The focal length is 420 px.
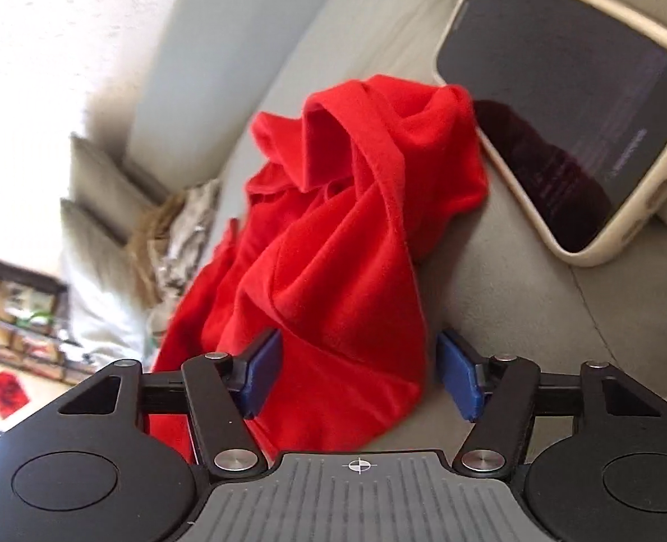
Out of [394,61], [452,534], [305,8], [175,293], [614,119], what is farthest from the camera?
[175,293]

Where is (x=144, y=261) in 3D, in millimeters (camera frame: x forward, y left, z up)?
(925, 450, 18)

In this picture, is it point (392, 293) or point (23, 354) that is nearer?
point (392, 293)

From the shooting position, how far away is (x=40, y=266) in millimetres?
1697

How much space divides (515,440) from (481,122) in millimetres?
128

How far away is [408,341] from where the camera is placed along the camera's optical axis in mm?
133

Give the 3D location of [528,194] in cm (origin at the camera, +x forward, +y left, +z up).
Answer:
(12.4, -6.3, 2.4)

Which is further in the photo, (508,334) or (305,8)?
(305,8)

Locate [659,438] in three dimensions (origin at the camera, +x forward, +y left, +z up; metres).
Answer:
(0.053, -0.056, -0.031)

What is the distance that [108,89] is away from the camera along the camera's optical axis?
2.855 feet

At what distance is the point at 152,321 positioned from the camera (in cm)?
82.5

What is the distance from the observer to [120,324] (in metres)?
1.085

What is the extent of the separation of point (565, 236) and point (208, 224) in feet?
2.201

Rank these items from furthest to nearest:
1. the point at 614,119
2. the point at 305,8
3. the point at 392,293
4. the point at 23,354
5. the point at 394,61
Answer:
the point at 23,354 > the point at 305,8 > the point at 394,61 > the point at 392,293 > the point at 614,119

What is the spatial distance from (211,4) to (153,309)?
63.9cm

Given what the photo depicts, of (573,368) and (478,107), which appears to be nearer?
(573,368)

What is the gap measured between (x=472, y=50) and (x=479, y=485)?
167mm

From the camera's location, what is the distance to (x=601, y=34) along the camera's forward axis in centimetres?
8.8

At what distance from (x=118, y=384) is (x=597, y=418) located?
9.9 cm

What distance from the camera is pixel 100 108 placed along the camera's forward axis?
0.923 m

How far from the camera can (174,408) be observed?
0.088 metres

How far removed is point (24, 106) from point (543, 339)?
4.270 ft

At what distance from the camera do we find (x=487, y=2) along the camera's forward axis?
144mm
